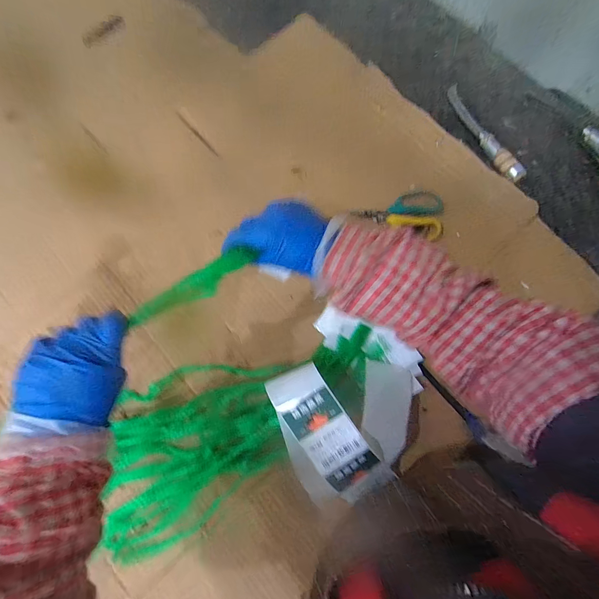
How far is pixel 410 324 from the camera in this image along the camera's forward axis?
11.11 inches

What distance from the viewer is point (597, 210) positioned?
1.561 ft

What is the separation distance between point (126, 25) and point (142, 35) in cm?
4.3

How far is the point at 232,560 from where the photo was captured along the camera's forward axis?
1.272 ft

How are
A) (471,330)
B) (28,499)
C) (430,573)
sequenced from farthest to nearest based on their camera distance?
(471,330) → (28,499) → (430,573)

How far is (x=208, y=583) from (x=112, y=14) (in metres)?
0.947

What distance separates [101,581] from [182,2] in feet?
3.047

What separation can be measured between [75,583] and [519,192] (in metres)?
0.637

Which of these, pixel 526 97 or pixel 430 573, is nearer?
pixel 430 573

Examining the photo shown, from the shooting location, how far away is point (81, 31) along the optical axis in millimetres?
577

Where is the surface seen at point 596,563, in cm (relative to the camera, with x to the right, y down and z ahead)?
(14.6, 13.0, 15.3)

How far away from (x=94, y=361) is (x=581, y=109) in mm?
767

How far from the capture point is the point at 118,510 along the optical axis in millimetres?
393

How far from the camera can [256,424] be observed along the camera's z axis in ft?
1.291

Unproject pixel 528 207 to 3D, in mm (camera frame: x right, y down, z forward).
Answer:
(335, -135, 454)

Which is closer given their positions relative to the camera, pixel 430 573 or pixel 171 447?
pixel 430 573

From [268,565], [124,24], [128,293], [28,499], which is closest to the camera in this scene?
[28,499]

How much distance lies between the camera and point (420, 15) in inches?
22.54

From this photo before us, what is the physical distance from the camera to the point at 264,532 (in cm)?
39.4

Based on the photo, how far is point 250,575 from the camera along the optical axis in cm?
38.5

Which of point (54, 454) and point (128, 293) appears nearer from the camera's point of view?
point (54, 454)

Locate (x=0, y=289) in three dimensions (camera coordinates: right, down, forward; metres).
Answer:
(-0.446, -0.015, 0.464)

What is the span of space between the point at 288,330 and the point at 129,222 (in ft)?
0.981
